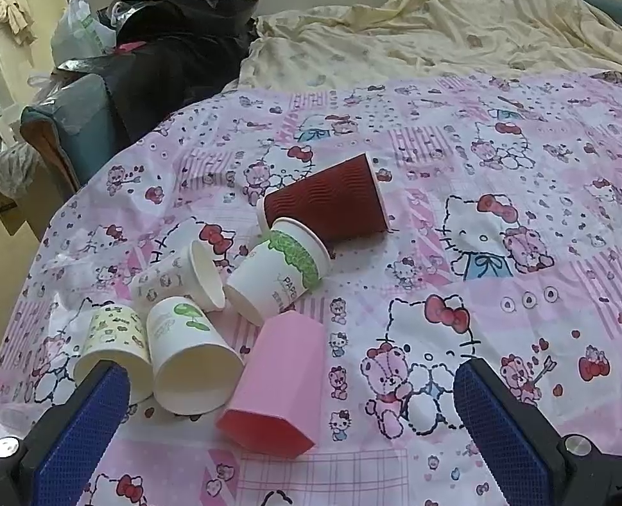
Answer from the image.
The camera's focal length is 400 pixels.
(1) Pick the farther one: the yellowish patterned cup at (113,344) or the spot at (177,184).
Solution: It would be the spot at (177,184).
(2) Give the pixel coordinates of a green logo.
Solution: (194,314)
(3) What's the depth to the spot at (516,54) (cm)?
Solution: The camera is 92.9 cm from the spot at (516,54).
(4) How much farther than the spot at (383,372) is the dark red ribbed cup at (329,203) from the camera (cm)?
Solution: 8.8 cm behind.
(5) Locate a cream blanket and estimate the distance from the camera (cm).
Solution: (468,22), 109.7 cm
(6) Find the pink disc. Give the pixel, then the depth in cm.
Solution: I can't spot any pink disc.
